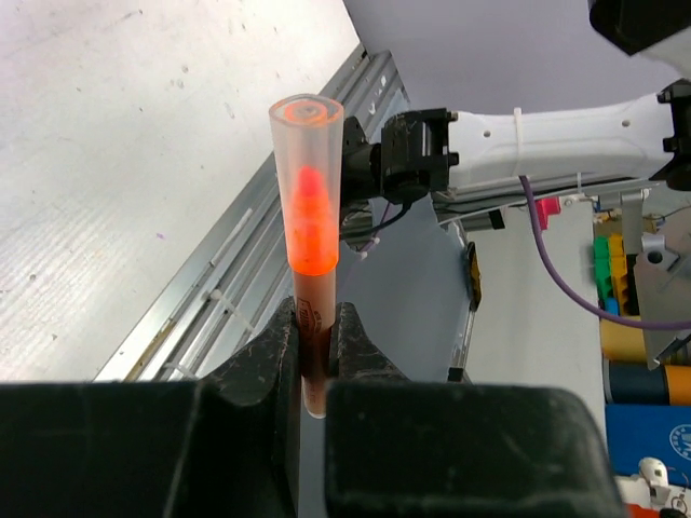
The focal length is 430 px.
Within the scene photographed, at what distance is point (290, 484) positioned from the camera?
0.271ft

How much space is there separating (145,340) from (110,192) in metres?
0.106

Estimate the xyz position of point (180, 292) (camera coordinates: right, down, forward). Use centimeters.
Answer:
(-12.2, 2.3, 33.0)

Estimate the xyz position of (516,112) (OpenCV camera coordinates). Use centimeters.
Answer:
(17.1, -14.3, 40.1)

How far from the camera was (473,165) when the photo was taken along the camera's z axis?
0.409 m

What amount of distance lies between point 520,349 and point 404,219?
198.0 centimetres

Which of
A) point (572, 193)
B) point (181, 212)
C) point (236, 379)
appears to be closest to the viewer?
point (236, 379)

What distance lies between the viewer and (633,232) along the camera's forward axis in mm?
791

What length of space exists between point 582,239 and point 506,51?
2576 millimetres

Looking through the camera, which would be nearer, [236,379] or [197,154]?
[236,379]

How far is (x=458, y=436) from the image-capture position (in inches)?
1.24

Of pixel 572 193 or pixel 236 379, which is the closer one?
pixel 236 379

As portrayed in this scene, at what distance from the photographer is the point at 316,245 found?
0.298ft

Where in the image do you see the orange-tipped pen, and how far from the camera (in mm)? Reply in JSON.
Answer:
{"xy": [314, 292], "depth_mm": 103}

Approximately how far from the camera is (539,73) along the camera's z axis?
24.68 inches

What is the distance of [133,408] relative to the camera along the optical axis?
0.109ft

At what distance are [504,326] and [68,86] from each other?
253.9 cm

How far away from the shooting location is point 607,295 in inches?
98.11
